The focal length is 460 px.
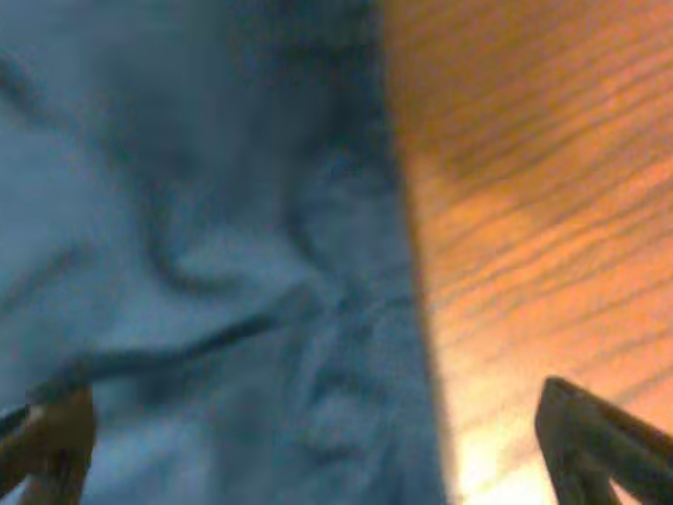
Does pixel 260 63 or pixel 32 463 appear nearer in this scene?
pixel 32 463

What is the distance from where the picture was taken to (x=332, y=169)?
0.495ft

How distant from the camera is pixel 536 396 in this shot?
6.04 inches

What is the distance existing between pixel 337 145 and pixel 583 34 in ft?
0.258

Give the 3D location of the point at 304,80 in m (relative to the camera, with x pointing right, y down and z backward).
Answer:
(-0.010, -0.056, -0.147)

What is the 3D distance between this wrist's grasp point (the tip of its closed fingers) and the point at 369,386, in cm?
6.9

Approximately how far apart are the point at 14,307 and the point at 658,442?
0.207m

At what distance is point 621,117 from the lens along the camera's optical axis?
13.8cm

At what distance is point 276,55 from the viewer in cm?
14.7

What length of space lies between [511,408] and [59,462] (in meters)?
0.133

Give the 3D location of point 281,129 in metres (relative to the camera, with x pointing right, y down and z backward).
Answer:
(-0.019, -0.041, -0.151)

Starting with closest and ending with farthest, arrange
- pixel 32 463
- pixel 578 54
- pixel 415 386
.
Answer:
pixel 32 463 → pixel 578 54 → pixel 415 386

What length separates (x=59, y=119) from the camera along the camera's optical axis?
0.527 ft

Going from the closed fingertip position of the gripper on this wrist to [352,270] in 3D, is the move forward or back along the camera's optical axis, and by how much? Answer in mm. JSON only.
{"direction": "forward", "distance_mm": 61}

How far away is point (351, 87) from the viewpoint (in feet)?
0.479

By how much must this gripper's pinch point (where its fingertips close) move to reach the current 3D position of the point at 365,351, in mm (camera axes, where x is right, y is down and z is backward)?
(15, 0, -64)

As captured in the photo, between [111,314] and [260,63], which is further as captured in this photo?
[111,314]

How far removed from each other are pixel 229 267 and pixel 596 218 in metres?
0.120

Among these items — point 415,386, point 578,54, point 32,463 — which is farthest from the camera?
point 415,386

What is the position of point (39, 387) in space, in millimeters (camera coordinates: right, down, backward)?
(-122, 56, -179)

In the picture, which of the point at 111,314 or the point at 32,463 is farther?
the point at 111,314

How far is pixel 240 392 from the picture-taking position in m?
0.168

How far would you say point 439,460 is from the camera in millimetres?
161

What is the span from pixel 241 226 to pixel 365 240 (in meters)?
0.043

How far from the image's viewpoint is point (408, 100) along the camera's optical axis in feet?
0.473

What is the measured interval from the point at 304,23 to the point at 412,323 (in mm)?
104

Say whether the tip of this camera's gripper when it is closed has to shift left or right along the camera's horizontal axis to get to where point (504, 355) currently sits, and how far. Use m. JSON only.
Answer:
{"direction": "right", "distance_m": 0.060}
